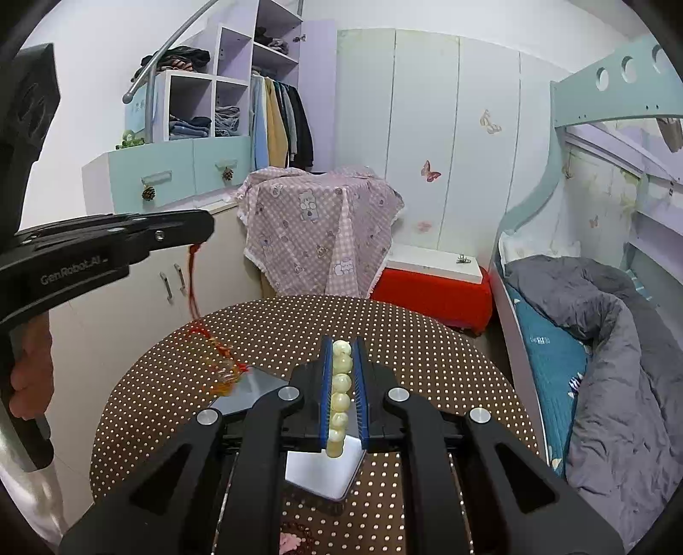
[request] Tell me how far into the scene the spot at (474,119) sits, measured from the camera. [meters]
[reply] 1.179 m
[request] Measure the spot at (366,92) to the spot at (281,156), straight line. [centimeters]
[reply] 69.3 cm
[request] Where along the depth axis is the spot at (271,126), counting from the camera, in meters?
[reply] 1.114 m
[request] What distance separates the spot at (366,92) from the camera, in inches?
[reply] 51.5 in
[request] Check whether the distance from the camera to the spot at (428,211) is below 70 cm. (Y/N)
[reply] N
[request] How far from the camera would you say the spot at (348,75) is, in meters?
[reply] 1.284 m
